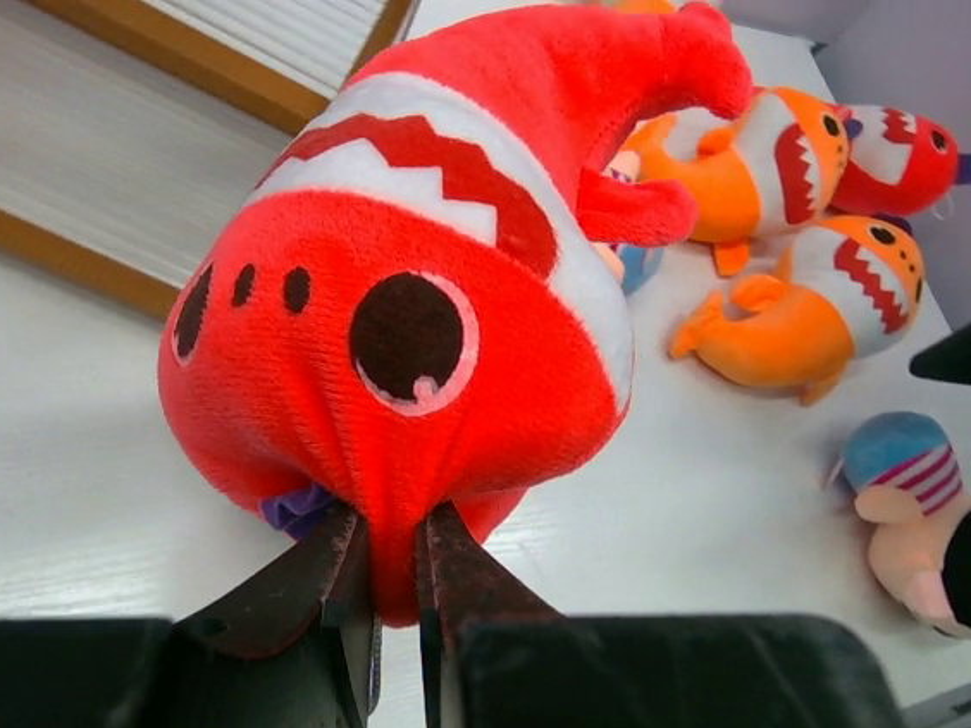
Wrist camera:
Answer true or false: the purple tag at <295, 512> is to the left of the orange shark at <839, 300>.
true
Relative to the orange shark, is steering to the left a move away from or toward it?
away from
If a grayscale depth render shows close things white and distant things black, which would be whiter, the purple tag at <295, 512> or the orange shark?
the purple tag
